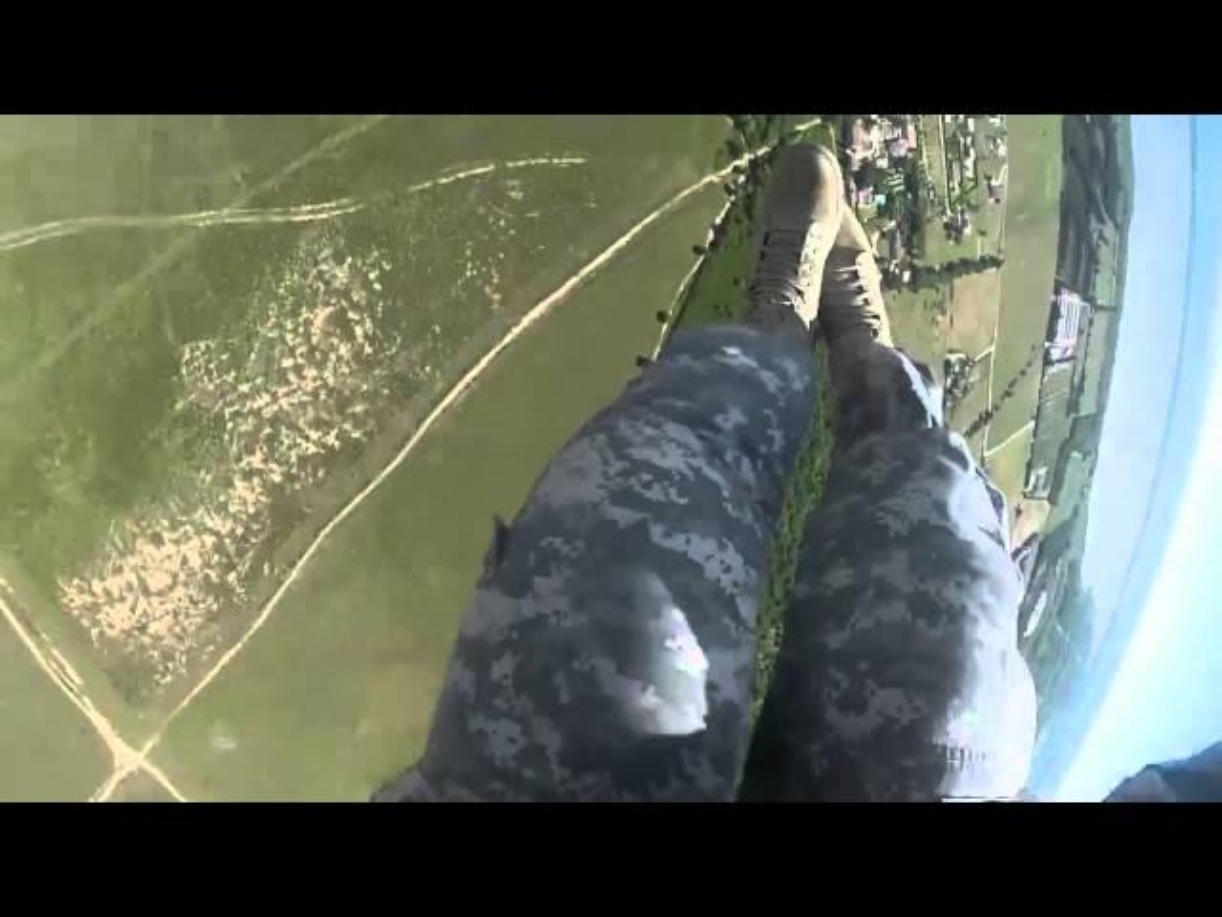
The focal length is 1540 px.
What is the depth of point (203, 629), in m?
2.082
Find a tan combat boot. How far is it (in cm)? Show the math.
Location: (795, 237)
Edges: (778, 327), (814, 146)
Span in the image = √((814 − 778)² + (327 − 146)²) = 185 px
True span ≈ 24.0 cm
Distance from the camera = focal length × true span ÷ span in the image = 1540 × 24.0 ÷ 185 = 199.8 cm
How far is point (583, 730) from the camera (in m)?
1.314
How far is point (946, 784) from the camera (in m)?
1.329
